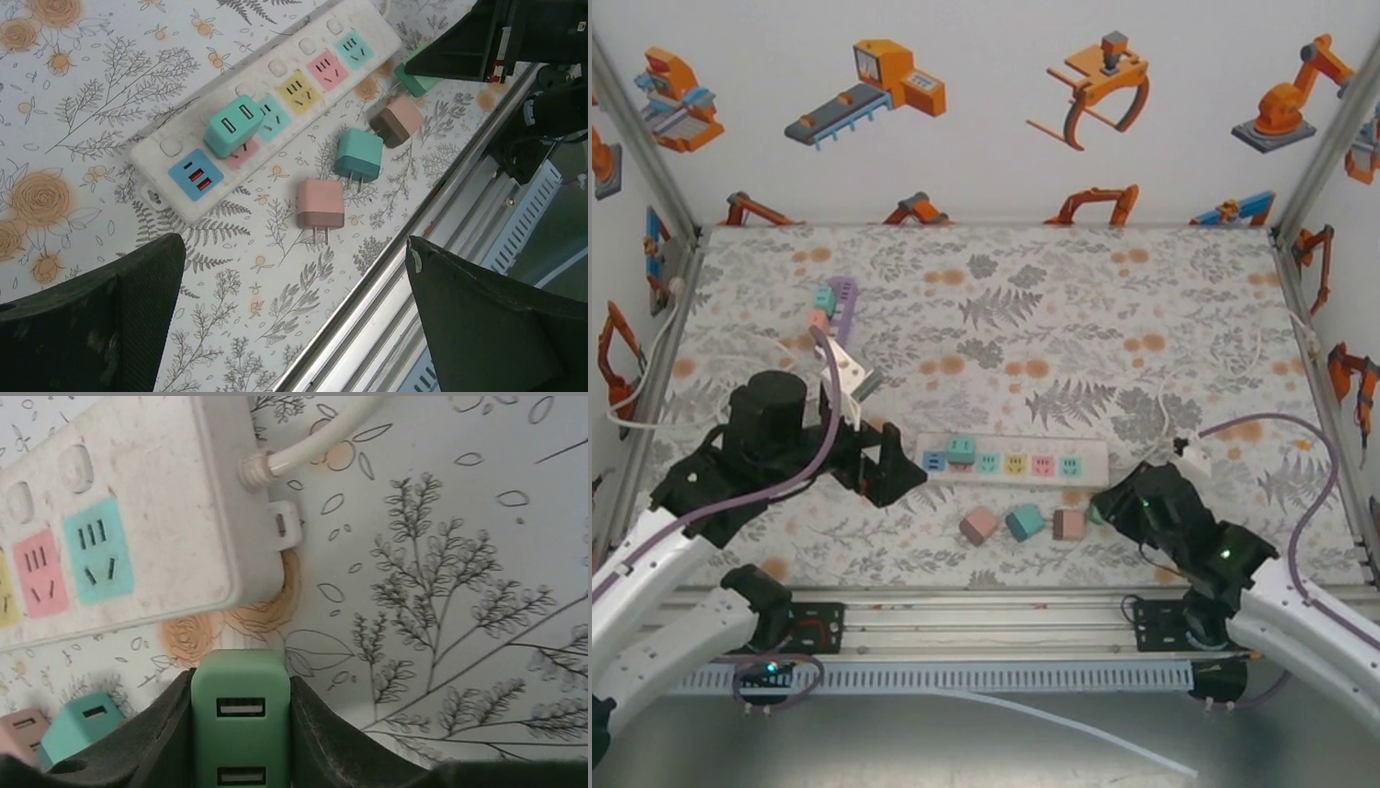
Looking at this frame, should the TCP go left to align with the power strip near (166, 500)?
Options: Yes | No
Yes
From the wrist camera view, how far is the green plug near (242, 735) from the fingertips?
Options: 3.0 cm | 1.6 cm
3.0 cm
How far in front of the tool tip does the power strip near (166, 500) sit along the gripper's pointing direction, ignoring sideways offset?
Options: 2.0 cm | 4.0 cm | 8.0 cm | 1.0 cm
4.0 cm
